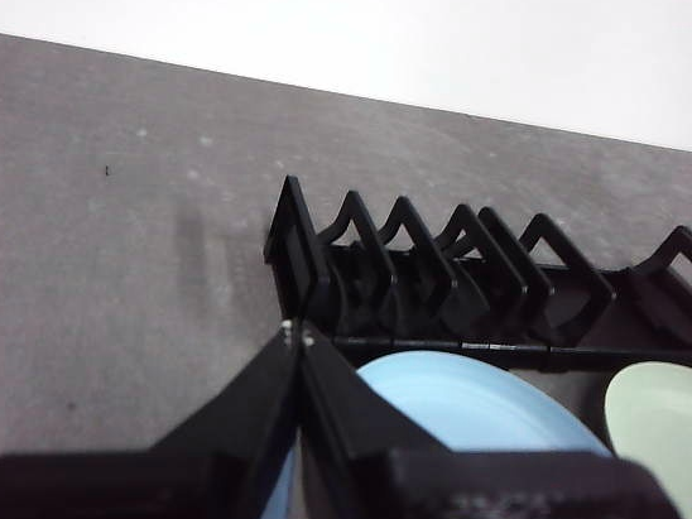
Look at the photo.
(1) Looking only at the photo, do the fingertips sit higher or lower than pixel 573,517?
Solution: higher
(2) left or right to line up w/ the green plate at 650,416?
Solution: right
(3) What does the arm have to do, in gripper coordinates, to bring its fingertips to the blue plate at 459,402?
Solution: 11.0 centimetres right, then 17.9 centimetres down, then 21.1 centimetres forward
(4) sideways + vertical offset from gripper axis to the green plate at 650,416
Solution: 26.6 centimetres right, then 21.5 centimetres down
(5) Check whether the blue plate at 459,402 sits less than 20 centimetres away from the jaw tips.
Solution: no
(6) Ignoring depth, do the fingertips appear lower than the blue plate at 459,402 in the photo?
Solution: no
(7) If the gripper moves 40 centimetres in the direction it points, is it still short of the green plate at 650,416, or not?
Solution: no
